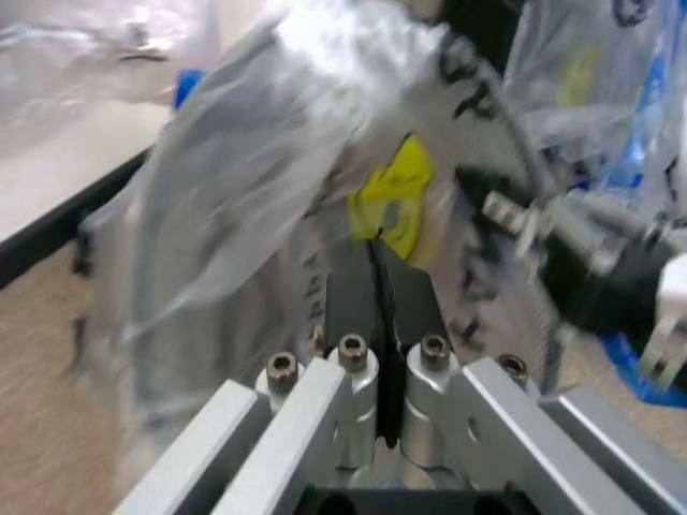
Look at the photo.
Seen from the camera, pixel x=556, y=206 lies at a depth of 0.19 metres.
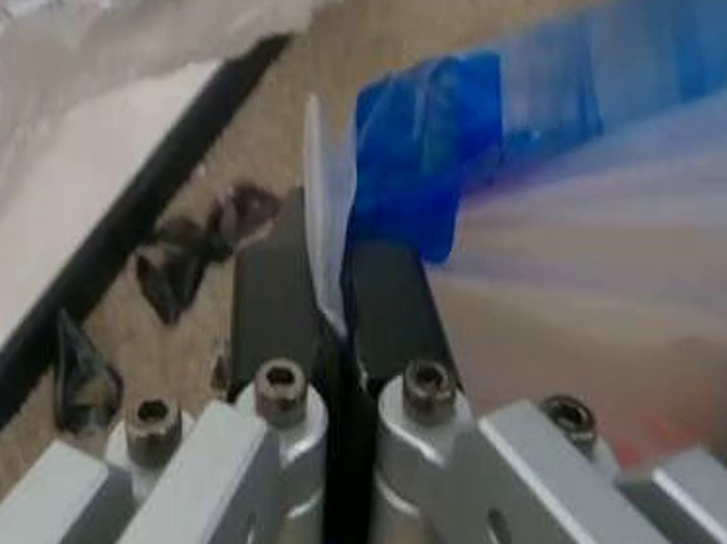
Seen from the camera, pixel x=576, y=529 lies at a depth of 0.07 metres.
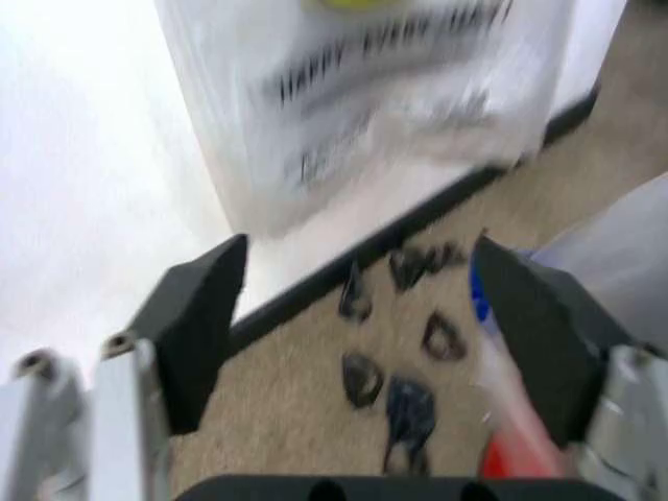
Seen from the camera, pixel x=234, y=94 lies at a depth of 0.27 metres.
